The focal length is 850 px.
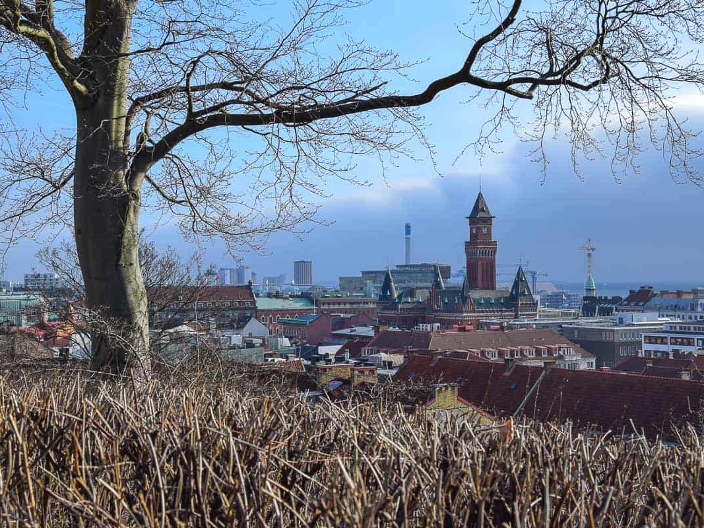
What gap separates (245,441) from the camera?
2670 mm

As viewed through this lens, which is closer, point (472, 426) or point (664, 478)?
point (664, 478)

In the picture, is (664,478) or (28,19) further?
(28,19)

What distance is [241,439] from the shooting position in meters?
2.68

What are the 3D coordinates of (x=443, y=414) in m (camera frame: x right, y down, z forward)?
(0.35, 0.57, 3.24)

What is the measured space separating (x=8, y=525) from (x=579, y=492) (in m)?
1.69

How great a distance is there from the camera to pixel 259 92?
590cm

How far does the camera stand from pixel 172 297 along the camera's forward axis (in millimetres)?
21665

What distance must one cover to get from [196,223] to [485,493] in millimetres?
4748

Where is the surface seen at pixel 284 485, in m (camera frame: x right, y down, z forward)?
(-0.21, 0.69, 2.67)

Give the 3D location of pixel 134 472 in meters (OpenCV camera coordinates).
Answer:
(-0.70, 0.67, 2.76)

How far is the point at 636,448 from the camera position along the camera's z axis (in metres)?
2.89

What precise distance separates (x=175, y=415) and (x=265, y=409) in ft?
1.13

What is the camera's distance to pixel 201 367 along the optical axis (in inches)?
283

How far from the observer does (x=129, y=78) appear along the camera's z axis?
20.1 feet

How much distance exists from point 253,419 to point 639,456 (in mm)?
1295

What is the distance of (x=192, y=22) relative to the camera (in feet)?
19.8

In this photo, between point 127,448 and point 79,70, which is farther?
point 79,70

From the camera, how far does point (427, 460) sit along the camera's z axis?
2.47m

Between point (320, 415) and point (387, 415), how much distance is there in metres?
0.29

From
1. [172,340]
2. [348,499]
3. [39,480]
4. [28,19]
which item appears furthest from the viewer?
[172,340]

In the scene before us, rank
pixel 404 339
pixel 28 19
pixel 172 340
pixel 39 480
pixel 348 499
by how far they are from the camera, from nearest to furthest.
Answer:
pixel 348 499
pixel 39 480
pixel 28 19
pixel 172 340
pixel 404 339

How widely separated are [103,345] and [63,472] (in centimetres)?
297
